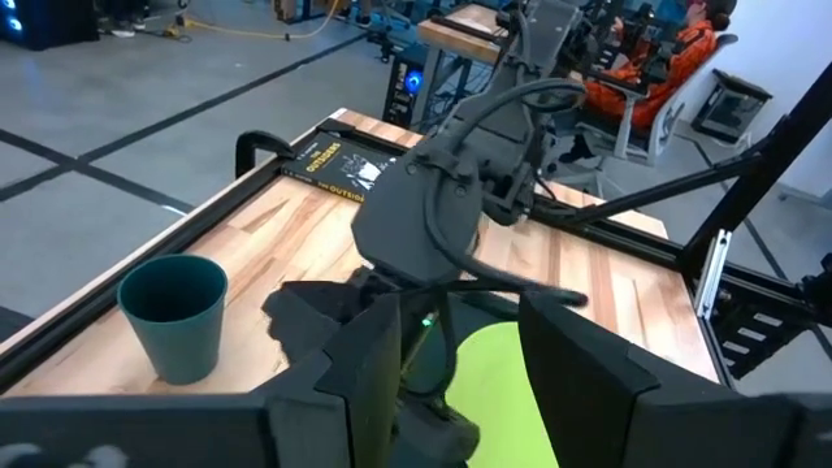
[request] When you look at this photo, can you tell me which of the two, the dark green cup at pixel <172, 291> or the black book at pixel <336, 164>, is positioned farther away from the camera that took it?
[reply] black book
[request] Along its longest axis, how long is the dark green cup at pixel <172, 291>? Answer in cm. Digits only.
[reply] 11.6
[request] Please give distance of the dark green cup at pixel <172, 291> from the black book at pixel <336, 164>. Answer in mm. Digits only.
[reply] 402
